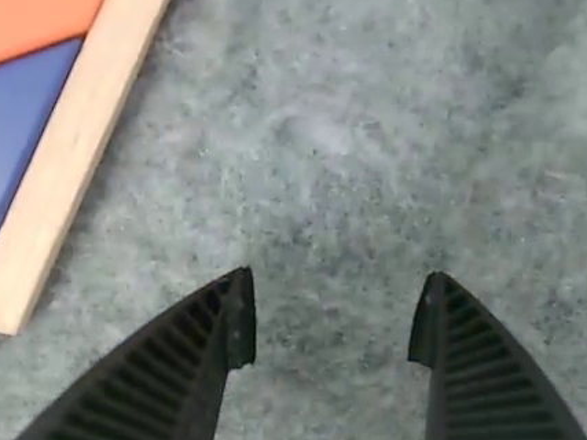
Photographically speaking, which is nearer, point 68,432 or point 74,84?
point 68,432

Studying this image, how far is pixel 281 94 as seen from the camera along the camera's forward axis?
13.5 centimetres

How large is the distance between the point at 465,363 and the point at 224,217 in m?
0.060

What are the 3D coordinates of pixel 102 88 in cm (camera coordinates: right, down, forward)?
(-3.7, -2.5, 12.0)

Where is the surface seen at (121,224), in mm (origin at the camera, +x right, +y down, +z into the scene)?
(-37, 1, 133)

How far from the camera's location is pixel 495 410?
92 mm

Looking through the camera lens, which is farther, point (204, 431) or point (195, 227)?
point (195, 227)

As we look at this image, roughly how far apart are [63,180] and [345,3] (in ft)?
0.230

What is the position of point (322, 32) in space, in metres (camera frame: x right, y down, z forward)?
(0.006, -0.041, 0.135)

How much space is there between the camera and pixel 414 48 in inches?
5.44

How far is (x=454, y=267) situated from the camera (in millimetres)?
145

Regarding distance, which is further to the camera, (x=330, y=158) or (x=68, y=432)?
(x=330, y=158)

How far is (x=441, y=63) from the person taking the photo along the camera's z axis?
0.457ft

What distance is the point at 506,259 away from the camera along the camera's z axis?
146 millimetres

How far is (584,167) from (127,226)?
0.350 ft

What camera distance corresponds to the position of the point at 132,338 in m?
0.104

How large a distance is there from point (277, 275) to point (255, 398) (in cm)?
2.8

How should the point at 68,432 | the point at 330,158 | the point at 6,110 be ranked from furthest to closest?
the point at 330,158
the point at 6,110
the point at 68,432

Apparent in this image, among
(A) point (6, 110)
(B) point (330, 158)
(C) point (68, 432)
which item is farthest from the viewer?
(B) point (330, 158)

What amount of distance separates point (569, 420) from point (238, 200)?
7.7 centimetres

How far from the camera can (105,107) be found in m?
0.120

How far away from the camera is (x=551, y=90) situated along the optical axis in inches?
5.66
